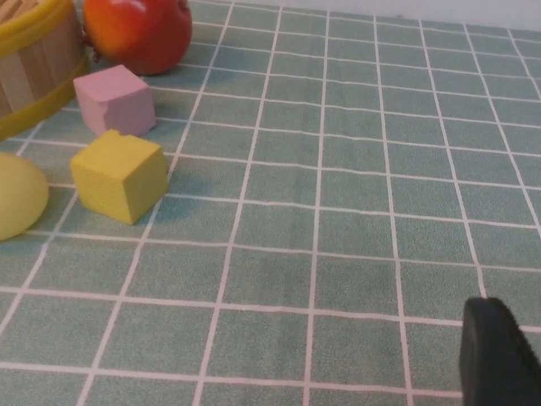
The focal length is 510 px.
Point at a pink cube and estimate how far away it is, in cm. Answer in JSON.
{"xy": [112, 91], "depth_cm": 33.2}
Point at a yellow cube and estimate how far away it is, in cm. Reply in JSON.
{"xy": [119, 165], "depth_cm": 28.0}
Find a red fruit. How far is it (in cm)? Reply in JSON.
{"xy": [137, 29], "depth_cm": 36.6}
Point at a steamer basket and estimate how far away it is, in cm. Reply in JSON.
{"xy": [26, 60], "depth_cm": 32.9}
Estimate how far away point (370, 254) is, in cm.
29.9
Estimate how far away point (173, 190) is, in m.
0.321
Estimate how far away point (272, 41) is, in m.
0.476
